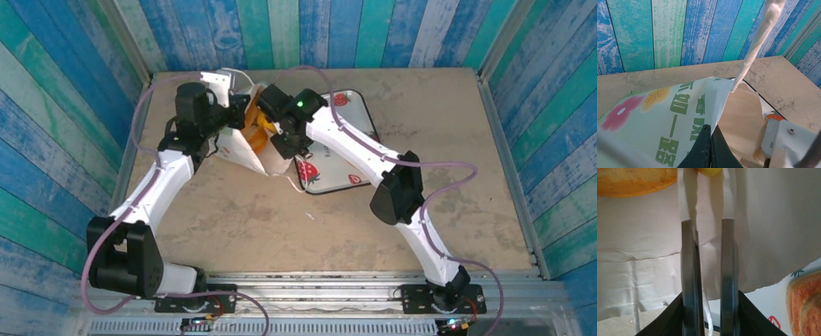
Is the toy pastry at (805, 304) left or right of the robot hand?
right
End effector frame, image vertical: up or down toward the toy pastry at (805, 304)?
down
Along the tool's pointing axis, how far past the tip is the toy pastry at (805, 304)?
approx. 8.1 cm
